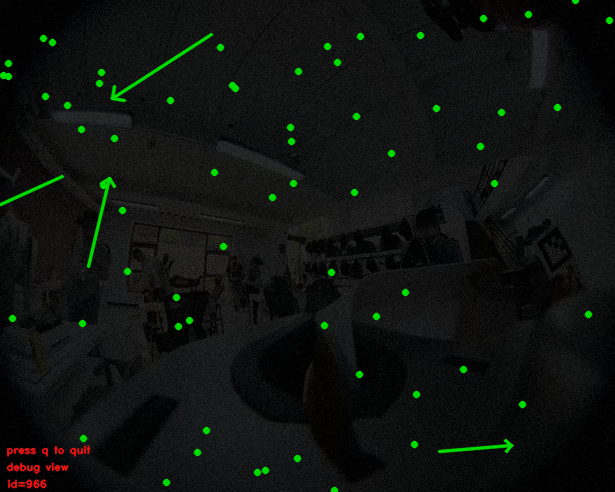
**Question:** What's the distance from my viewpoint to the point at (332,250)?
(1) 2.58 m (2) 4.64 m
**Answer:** 1

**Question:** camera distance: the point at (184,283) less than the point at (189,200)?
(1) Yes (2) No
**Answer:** 1

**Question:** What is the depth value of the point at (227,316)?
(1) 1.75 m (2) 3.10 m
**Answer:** 2

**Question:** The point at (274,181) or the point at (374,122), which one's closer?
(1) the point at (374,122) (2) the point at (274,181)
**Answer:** 1

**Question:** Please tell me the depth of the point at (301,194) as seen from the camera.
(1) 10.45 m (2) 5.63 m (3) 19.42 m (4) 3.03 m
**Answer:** 4

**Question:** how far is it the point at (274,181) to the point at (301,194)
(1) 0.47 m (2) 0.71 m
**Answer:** 2

